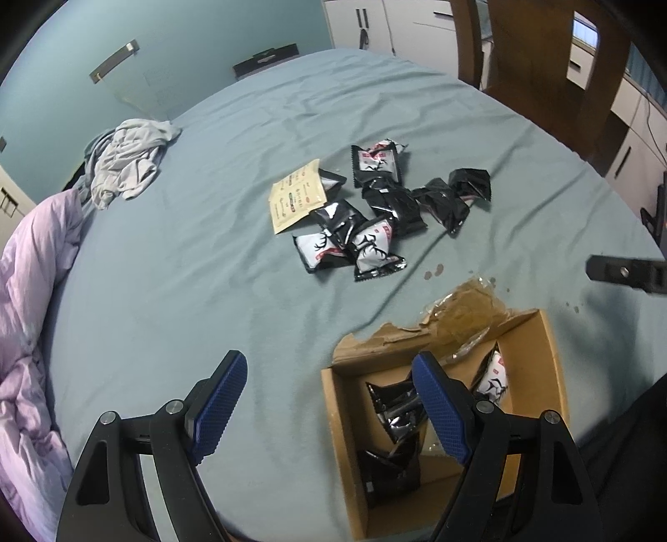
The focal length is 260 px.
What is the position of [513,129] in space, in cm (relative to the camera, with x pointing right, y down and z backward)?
(34.7, -29.2, -32.8)

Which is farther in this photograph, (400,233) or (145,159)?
(145,159)

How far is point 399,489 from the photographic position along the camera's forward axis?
0.162m

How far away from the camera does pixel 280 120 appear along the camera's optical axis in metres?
0.432

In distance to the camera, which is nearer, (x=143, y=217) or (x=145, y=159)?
(x=143, y=217)

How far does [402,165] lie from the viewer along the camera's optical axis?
32.2 centimetres

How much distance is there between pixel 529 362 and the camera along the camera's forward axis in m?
0.163

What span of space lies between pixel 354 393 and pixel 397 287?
0.364 ft

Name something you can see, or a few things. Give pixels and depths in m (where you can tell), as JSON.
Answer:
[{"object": "cardboard box", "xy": [546, 359]}, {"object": "tan sachet", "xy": [294, 196], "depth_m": 0.298}, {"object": "blue sheet", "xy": [167, 271], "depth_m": 0.315}]

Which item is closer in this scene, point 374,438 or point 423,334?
point 423,334

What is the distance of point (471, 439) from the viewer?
59mm

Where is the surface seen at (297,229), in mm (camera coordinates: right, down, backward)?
(-40, -66, -303)

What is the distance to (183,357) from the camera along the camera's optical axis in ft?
0.837

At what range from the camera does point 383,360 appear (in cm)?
17.5

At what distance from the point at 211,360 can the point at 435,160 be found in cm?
38.8

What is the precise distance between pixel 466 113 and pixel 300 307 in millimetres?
463

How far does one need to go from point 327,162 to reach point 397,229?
161mm

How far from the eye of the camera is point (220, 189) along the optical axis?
0.366 metres
